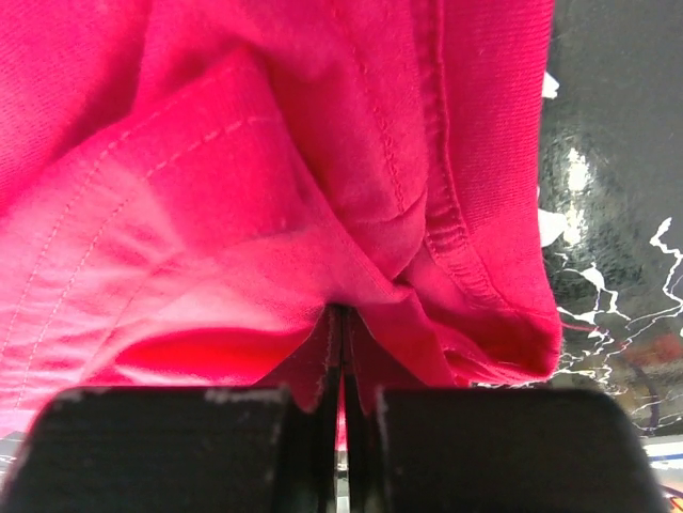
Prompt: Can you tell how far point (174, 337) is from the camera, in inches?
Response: 5.4 in

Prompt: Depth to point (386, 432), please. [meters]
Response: 0.033 m

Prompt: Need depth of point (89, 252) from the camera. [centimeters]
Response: 8.7 cm

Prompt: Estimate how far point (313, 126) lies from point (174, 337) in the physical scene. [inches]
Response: 3.7 in

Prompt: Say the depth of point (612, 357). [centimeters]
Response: 20.5 cm

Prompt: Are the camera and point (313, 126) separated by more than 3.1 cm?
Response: yep

